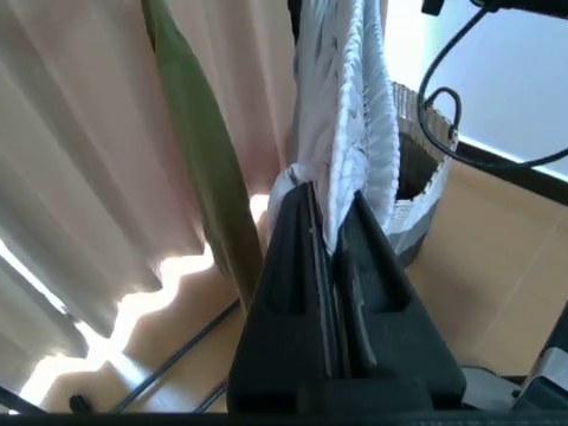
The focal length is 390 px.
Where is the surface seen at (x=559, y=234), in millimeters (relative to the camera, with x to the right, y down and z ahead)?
(880, 70, 1202)

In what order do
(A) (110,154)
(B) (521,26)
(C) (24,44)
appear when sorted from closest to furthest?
(C) (24,44) → (A) (110,154) → (B) (521,26)

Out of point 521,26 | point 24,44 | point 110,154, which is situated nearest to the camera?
point 24,44

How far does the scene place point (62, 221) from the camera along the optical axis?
776 millimetres

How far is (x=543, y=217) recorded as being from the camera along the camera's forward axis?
4.116 ft

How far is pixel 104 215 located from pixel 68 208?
0.08 metres

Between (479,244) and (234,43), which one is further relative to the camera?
(479,244)

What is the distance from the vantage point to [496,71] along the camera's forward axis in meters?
1.18

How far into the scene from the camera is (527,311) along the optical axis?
1.04 meters

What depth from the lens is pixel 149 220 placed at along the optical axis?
0.95m

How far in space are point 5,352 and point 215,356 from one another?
1.504 feet

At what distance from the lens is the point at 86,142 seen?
0.74 m

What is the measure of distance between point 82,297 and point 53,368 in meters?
0.20

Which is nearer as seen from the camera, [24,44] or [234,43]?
[24,44]

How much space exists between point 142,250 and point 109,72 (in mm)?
445

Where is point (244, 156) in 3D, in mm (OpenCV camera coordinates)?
(-108, -157, 1074)

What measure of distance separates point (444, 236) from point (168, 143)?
2.910 feet

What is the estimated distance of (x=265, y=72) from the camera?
0.97 m

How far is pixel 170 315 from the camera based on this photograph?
3.522ft

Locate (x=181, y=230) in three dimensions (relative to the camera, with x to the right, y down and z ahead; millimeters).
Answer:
(-277, 46, 1057)

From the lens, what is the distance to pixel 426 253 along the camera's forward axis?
3.910ft

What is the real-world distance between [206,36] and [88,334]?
761 millimetres
